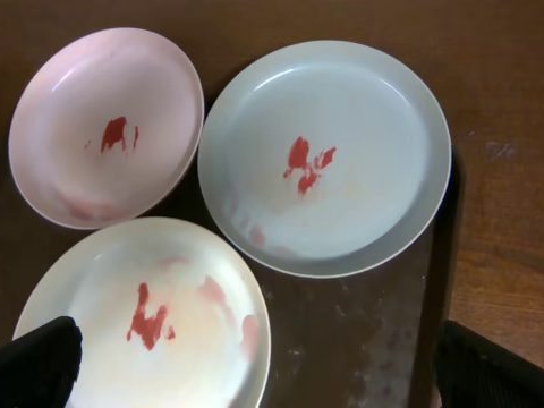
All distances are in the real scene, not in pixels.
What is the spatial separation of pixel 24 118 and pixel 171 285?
214mm

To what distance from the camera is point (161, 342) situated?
0.877 feet

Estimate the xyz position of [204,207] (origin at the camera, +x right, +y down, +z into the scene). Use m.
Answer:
(-0.057, 0.003, 0.306)

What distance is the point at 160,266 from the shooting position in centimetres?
28.2

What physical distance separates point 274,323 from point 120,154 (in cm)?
19.7

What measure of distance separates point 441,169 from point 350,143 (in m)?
0.07

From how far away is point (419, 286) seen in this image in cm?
26.5

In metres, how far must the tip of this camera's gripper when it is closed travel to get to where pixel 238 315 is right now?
0.17

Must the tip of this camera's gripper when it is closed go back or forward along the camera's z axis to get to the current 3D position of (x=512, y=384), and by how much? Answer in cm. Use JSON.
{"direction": "back", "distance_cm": 2.6}

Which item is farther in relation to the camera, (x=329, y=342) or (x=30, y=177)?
(x=30, y=177)

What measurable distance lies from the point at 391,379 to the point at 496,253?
0.383 feet

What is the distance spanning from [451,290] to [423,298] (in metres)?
0.02

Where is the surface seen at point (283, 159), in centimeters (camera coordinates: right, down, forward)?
(0.9, -3.6, 29.8)

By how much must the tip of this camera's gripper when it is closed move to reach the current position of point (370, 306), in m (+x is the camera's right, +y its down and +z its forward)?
(0.074, 0.038, 0.169)

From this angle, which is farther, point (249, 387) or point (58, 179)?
point (58, 179)

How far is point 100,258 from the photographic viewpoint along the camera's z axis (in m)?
0.28

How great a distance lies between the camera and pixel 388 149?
0.29m

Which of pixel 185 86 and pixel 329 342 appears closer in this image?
pixel 329 342

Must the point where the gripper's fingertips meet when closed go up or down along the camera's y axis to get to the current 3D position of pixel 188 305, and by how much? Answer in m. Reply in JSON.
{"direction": "down", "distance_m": 0.041}

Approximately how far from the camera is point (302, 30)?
0.36 m

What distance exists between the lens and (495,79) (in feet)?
1.05

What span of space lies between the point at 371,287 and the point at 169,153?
0.20m

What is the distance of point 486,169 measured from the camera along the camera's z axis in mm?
292

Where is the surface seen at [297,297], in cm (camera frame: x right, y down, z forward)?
(1.8, 6.9, 27.2)

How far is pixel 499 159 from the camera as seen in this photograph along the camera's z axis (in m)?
0.29
